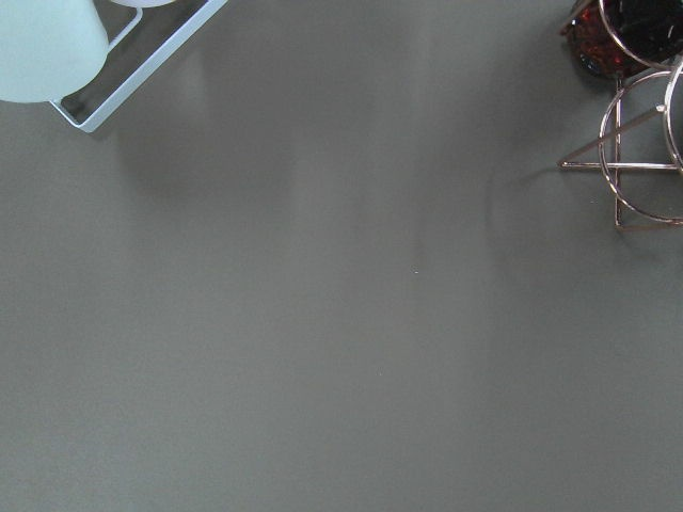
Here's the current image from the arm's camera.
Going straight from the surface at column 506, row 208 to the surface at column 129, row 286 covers 26.6cm.
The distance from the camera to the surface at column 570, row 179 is 34.4cm.
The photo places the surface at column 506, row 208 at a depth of 34.4cm.
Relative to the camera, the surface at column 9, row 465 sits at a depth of 34.0cm.
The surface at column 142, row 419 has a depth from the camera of 34.1cm.
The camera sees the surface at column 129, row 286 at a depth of 34.2cm.
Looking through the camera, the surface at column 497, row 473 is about 34.1cm away.
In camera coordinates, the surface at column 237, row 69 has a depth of 34.5cm.
